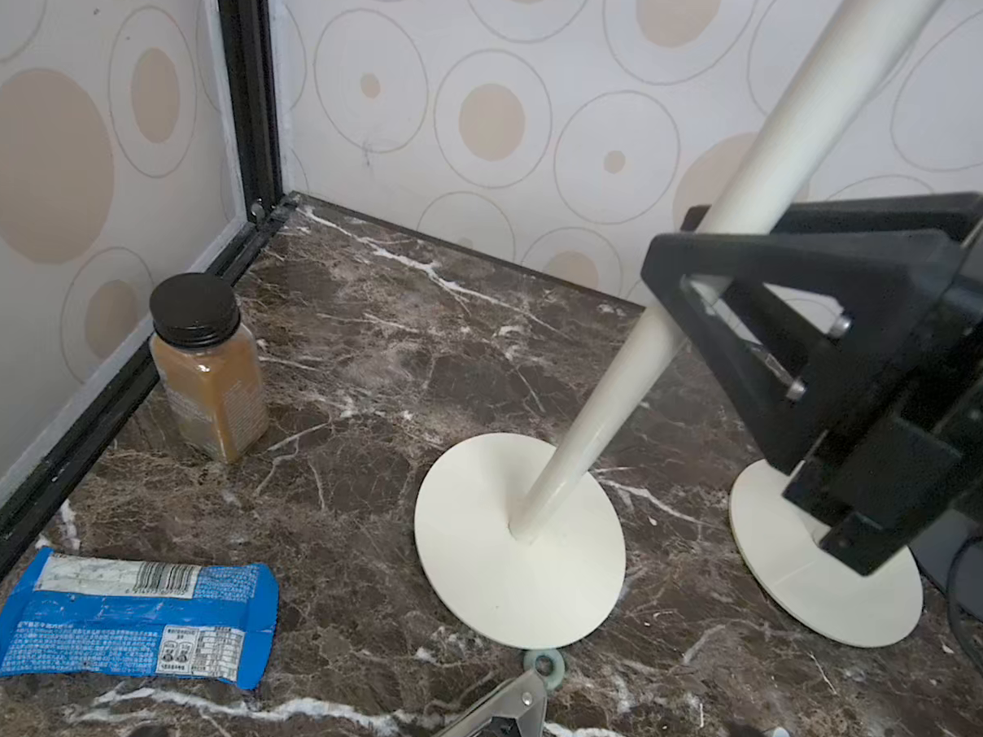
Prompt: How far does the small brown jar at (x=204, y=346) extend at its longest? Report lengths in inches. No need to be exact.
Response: 4

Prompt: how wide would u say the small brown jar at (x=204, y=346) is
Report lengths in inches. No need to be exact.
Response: 2

